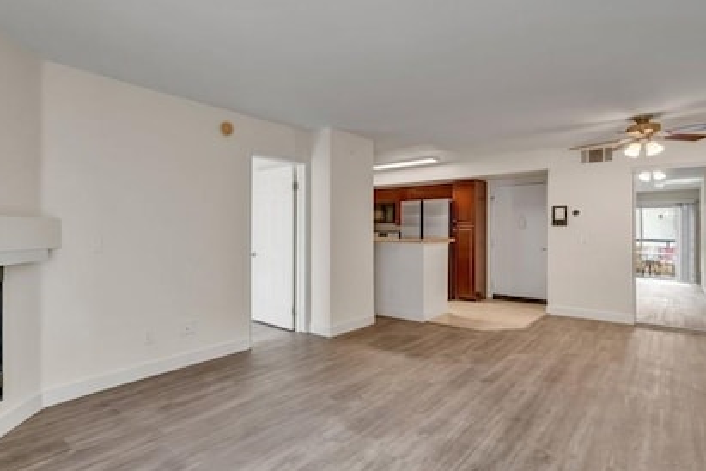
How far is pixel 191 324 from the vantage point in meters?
3.69

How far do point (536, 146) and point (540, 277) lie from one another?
2676 mm

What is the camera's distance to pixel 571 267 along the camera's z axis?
652 centimetres

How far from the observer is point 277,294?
17.3 ft

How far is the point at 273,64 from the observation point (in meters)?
2.91

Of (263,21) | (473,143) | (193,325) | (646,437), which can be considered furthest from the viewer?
(473,143)

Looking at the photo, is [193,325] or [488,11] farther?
[193,325]

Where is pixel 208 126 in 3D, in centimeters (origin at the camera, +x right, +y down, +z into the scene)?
(-140, -104, 379)

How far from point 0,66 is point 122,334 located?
205cm

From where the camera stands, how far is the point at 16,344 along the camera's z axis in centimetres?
242

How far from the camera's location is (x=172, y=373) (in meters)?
3.44

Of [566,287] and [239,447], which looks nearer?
[239,447]

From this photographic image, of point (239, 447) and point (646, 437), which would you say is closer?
point (239, 447)

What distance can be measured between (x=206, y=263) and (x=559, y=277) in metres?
5.17

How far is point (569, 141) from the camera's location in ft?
19.6

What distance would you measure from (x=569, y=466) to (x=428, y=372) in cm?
149

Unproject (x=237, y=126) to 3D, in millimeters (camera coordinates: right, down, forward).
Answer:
(-1200, -1109, 4095)

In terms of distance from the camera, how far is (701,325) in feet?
19.0

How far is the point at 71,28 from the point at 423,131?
12.6 ft

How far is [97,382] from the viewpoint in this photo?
9.69ft

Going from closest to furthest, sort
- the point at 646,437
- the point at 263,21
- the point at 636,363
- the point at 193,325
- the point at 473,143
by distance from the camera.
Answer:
the point at 263,21 → the point at 646,437 → the point at 193,325 → the point at 636,363 → the point at 473,143

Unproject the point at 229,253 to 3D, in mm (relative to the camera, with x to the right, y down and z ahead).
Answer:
(-1261, 181, 4024)

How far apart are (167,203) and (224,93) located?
3.54 feet
